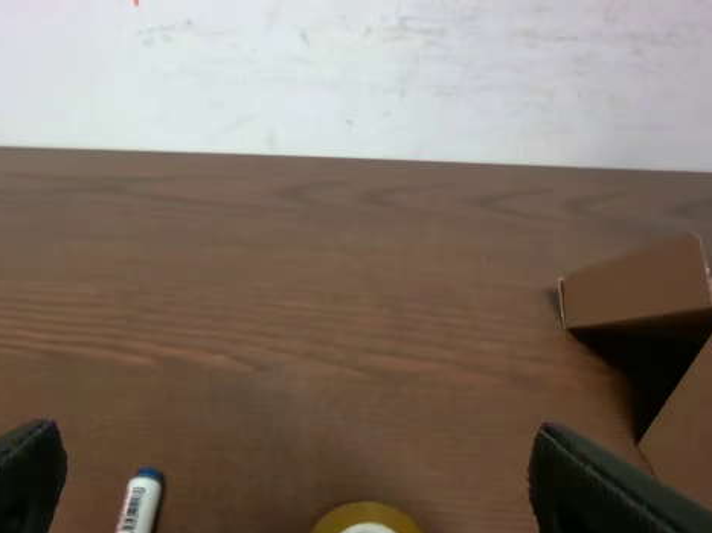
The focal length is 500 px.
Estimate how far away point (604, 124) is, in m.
0.514
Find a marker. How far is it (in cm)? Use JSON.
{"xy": [144, 489], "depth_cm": 23.0}
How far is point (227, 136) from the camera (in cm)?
56.3
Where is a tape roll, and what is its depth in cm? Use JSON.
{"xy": [365, 524], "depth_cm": 21.4}
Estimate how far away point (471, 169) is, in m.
0.559
